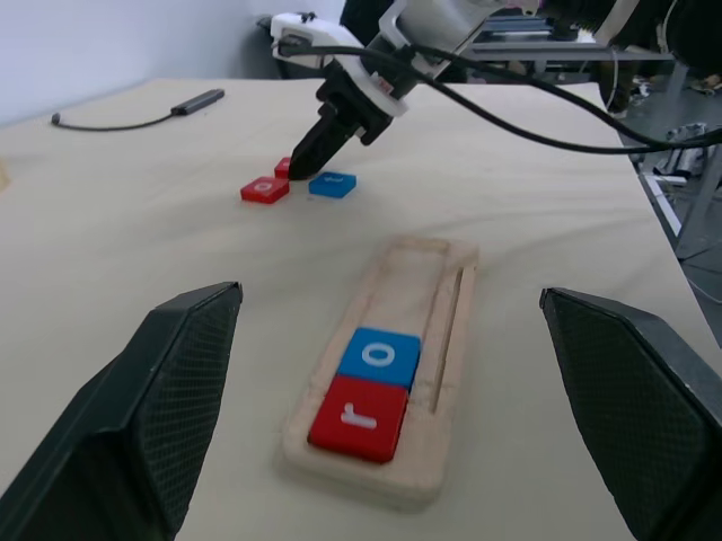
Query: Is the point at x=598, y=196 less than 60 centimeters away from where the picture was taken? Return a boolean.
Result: true
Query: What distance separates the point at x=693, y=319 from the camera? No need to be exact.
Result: ~23 centimeters
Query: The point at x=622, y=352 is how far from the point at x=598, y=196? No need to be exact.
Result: ~32 centimeters
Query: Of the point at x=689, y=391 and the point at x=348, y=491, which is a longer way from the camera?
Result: the point at x=348, y=491
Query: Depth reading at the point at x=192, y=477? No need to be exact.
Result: ~7 centimeters
